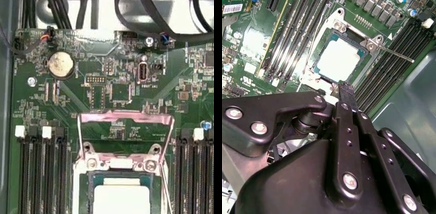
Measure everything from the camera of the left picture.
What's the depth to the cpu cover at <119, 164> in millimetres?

236

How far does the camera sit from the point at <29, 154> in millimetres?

242

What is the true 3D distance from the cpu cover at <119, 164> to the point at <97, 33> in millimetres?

108

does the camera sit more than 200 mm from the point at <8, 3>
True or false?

True.

